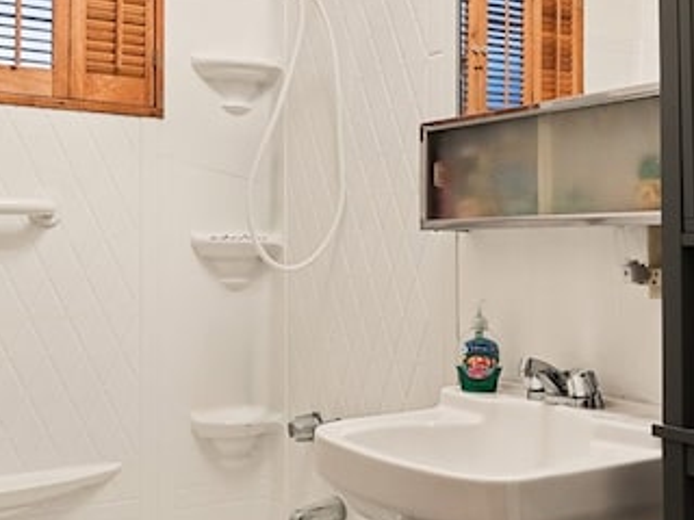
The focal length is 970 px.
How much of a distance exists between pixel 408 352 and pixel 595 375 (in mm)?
594

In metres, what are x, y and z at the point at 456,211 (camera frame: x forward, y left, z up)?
(2.06, -0.23, 0.10)

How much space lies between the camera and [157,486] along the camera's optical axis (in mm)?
2676

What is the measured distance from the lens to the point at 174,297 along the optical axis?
2.71 m

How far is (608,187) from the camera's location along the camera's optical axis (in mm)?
1728

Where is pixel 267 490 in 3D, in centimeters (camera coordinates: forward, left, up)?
(285, 23, -67)

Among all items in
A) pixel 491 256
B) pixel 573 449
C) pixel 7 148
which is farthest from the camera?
pixel 7 148

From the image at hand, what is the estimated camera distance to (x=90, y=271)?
258 centimetres

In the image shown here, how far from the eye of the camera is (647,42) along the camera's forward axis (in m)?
1.68

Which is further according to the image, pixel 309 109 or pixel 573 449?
pixel 309 109

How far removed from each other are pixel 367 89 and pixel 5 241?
0.99 meters

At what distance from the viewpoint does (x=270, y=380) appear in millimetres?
2854

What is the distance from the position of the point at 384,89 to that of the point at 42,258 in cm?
98

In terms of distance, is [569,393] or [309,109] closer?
[569,393]

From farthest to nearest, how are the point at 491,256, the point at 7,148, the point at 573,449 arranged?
1. the point at 7,148
2. the point at 491,256
3. the point at 573,449

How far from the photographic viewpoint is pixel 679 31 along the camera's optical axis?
1291mm

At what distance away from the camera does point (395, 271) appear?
7.70ft

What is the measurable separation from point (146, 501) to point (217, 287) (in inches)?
24.4

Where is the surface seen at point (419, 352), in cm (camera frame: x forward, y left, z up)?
(227, -17, -21)

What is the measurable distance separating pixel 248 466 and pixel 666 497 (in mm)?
1707

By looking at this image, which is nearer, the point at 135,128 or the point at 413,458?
the point at 413,458

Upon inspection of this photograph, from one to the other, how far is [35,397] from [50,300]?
0.83ft

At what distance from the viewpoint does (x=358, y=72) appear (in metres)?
2.48
